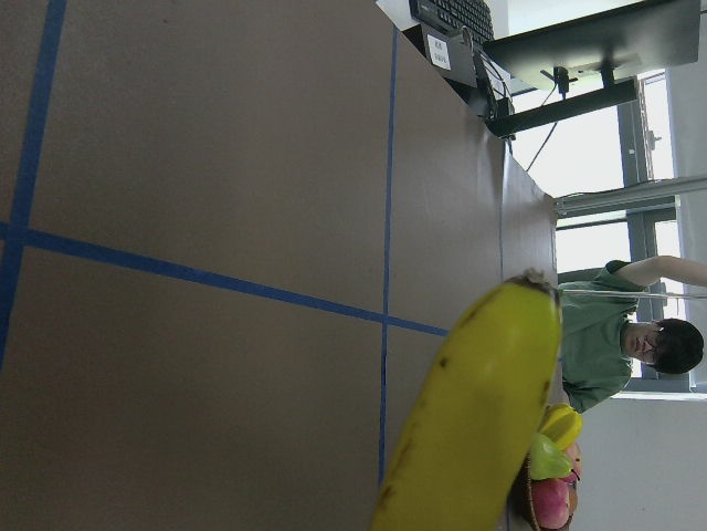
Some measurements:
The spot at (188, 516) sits 36 cm from the camera.
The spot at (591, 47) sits 91 cm from the camera.
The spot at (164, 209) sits 37 cm from the camera.
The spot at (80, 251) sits 32 cm from the camera.
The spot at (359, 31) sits 61 cm from the camera.
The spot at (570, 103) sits 105 cm from the camera.
